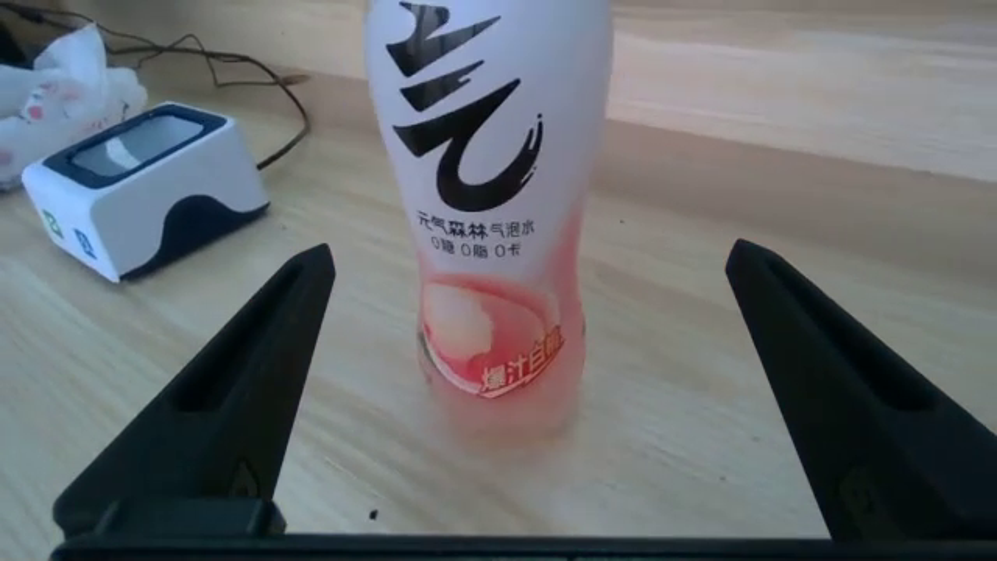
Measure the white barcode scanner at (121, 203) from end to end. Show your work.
Physical size ≈ 13.3 cm
Edges: (50, 237), (245, 146)
Size in pixels = √((245 - 50)² + (237 - 146)²) = 215 px
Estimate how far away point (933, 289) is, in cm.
24.2
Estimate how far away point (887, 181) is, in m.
0.315
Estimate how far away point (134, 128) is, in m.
0.334
